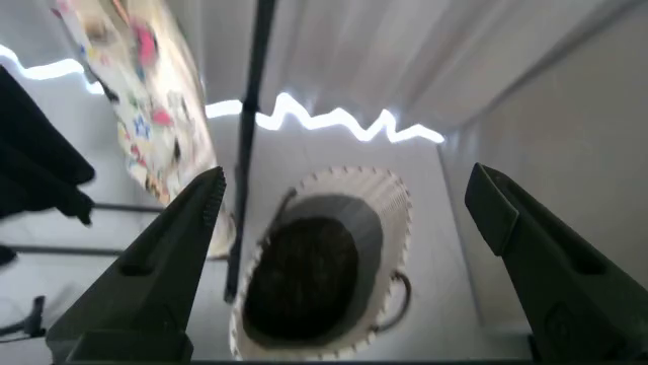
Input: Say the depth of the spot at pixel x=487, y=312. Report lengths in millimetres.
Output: 1236 millimetres
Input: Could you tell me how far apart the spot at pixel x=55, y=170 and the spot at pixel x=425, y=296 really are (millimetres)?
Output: 1191 millimetres
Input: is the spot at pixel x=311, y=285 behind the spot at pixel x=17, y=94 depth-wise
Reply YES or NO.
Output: YES
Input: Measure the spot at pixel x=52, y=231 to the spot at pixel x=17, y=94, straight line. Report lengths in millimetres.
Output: 627 millimetres
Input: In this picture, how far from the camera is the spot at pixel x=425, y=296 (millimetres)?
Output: 1239 millimetres
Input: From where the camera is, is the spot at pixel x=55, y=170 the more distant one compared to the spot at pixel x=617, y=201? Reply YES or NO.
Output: NO
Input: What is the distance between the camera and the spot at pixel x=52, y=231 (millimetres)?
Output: 968 millimetres
